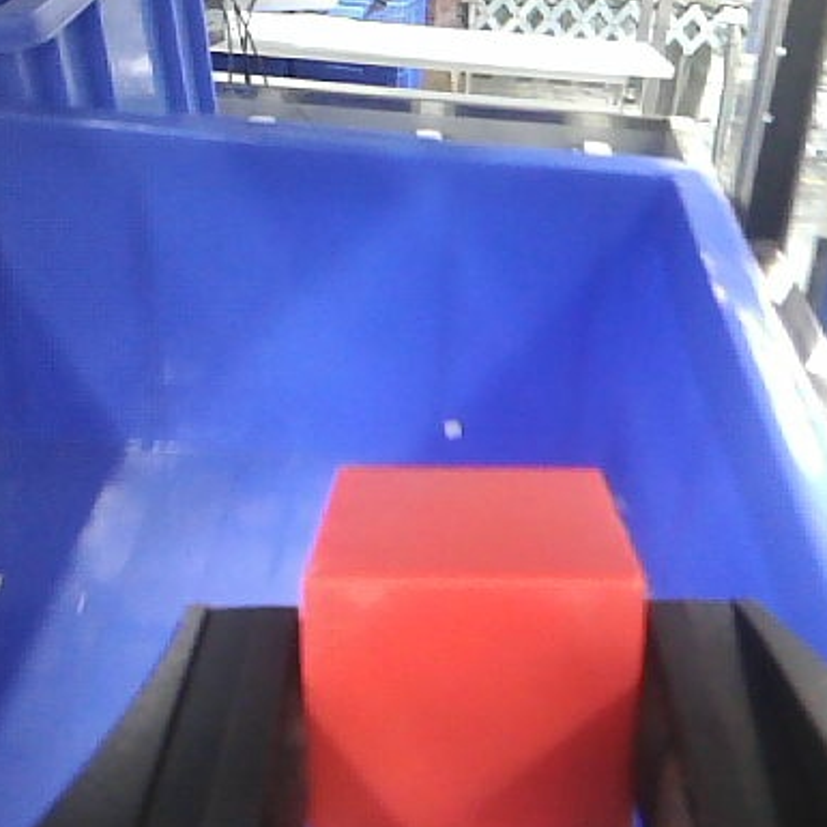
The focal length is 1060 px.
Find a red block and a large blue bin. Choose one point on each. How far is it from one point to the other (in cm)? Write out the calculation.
Red block: pixel (475, 606), depth ≈ 10.2 cm
Large blue bin: pixel (84, 381), depth ≈ 51.1 cm
Difference across the image ≈ 18.4 cm
Depth difference = 51.1 − 10.2 = 40.9 cm
Straight-line distance = √(difference across the image² + depth difference²) = √(18.4² + 40.9²) = 44.8 cm
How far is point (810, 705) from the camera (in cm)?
8.7
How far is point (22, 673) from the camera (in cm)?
41.4
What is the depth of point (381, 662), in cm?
10.4
